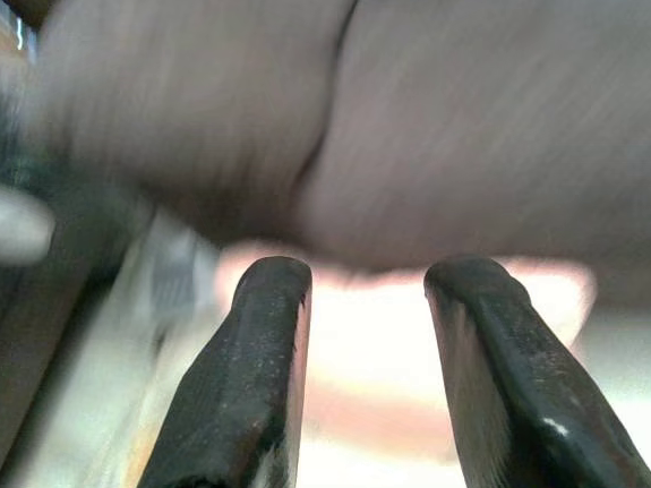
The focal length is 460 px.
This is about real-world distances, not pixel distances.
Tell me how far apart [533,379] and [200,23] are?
521mm

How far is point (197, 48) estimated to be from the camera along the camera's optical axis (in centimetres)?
46.5

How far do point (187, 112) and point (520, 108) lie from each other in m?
0.302

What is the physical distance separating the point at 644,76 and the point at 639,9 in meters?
0.082

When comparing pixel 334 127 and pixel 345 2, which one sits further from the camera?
pixel 345 2

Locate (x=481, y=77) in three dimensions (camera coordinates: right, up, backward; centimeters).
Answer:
(15.1, 16.2, -44.1)

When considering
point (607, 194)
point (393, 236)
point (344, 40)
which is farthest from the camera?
point (344, 40)

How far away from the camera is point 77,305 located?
848 mm

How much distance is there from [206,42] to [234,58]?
3.4 centimetres

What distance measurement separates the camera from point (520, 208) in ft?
1.301

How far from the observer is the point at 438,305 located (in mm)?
92

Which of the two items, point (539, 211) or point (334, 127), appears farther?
point (334, 127)

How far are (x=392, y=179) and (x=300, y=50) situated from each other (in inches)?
7.87

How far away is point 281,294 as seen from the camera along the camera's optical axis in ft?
0.246

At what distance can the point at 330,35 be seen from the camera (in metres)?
0.579

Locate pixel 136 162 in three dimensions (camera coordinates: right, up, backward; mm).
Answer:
(-171, 73, -418)

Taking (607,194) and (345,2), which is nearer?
(607,194)

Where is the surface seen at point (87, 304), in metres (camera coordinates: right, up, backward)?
(-0.437, -0.110, -0.852)

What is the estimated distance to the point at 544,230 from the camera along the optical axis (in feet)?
1.295

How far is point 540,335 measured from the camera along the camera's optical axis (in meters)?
0.065

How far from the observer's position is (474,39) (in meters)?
0.471

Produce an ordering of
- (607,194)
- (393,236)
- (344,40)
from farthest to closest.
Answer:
(344,40), (393,236), (607,194)

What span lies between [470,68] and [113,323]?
2.449 ft
